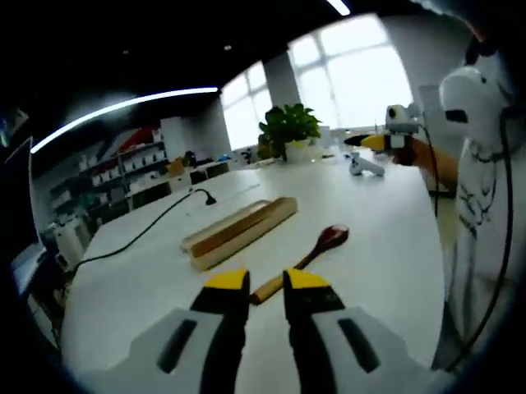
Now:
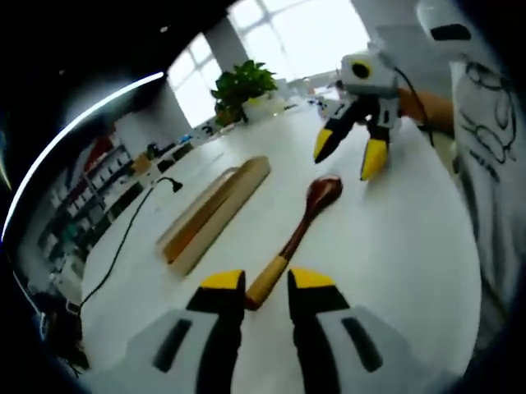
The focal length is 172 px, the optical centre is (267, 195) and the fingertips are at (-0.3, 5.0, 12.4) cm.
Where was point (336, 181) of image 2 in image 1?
[345, 231]
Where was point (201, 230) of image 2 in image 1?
[227, 242]
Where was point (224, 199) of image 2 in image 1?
[253, 224]
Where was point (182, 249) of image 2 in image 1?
[207, 252]
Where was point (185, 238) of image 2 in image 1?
[213, 244]
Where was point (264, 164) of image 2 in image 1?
[292, 204]
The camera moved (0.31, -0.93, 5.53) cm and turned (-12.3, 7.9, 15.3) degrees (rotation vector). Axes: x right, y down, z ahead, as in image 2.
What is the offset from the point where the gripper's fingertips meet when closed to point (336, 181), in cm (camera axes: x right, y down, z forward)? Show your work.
In image 1: (345, 231)
Lens distortion: too large to triangulate
Estimated depth ≈ 18.6 cm
Right of the camera ≈ 8.0 cm
Down from the camera ≈ -1.6 cm
Offset = (right, down, depth) - fingertips = (8.0, -1.6, 18.6) - (-0.3, 5.0, 12.4) = (8.3, -6.6, 6.2) cm
Between the fingers? no
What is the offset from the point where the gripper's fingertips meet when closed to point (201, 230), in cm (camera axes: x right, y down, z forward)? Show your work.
In image 1: (227, 242)
Lens distortion: too large to triangulate
Estimated depth ≈ 19.7 cm
Right of the camera ≈ -8.0 cm
Down from the camera ≈ 4.3 cm
Offset = (right, down, depth) - fingertips = (-8.0, 4.3, 19.7) - (-0.3, 5.0, 12.4) = (-7.7, -0.7, 7.3) cm
Between the fingers? no
